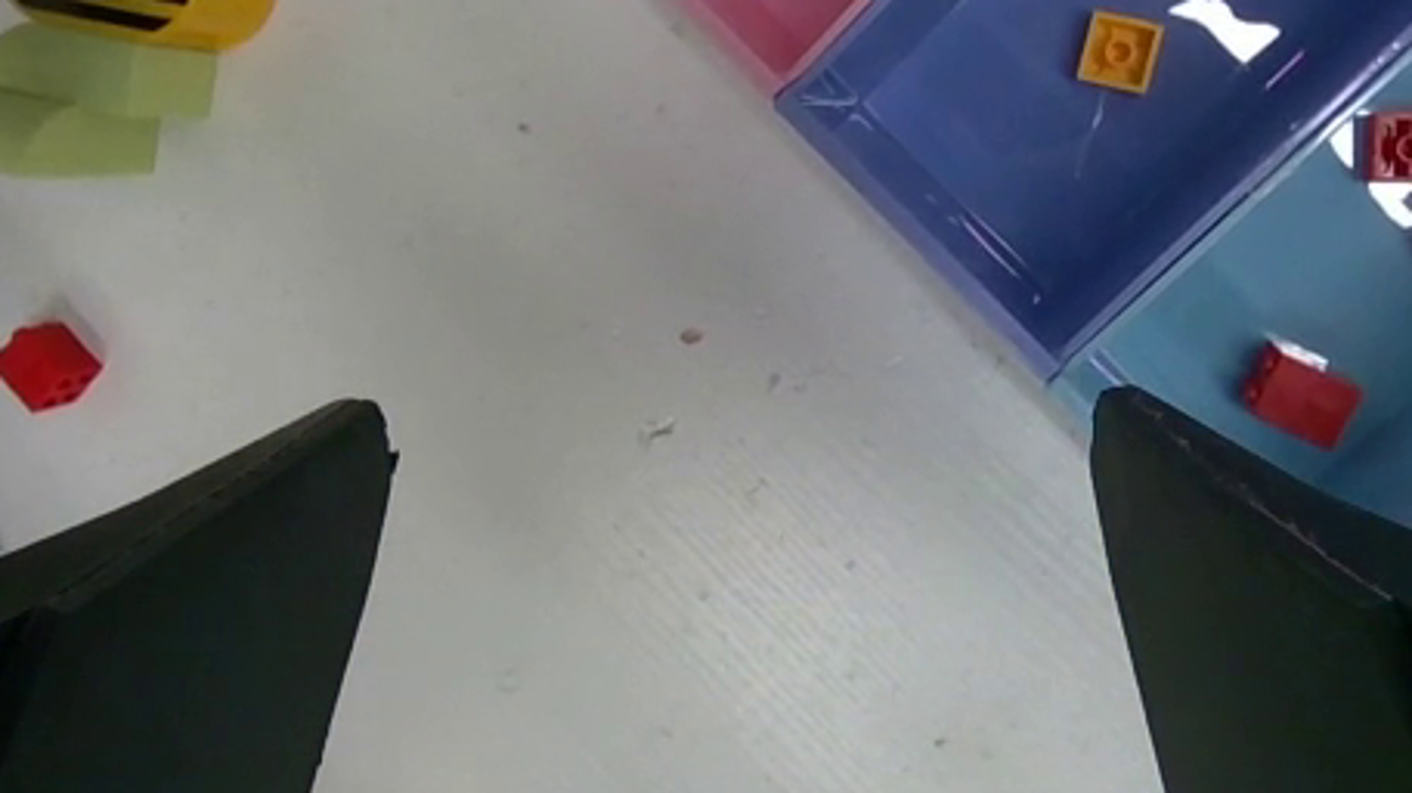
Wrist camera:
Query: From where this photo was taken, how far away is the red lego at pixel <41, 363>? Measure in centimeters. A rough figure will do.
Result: roughly 35 centimeters
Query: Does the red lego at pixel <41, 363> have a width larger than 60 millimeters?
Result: no
